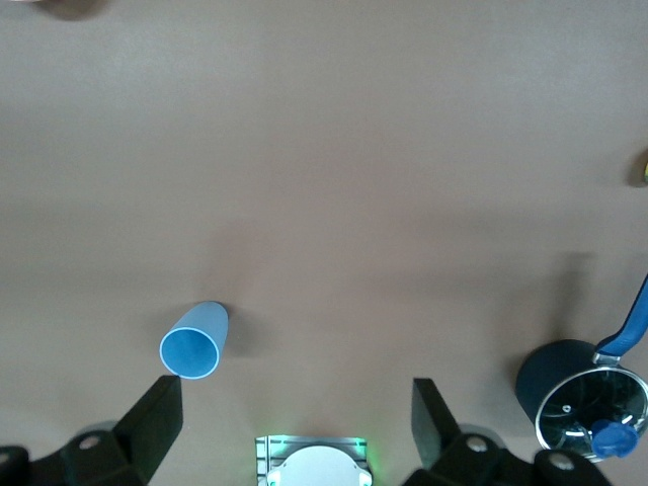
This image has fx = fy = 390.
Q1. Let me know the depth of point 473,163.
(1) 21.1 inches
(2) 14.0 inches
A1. (1) 21.1 inches

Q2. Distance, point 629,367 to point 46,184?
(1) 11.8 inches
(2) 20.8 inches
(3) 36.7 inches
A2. (3) 36.7 inches

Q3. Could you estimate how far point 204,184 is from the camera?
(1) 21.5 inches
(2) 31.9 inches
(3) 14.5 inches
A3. (1) 21.5 inches

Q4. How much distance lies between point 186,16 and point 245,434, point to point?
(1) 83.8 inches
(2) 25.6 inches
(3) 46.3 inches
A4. (2) 25.6 inches

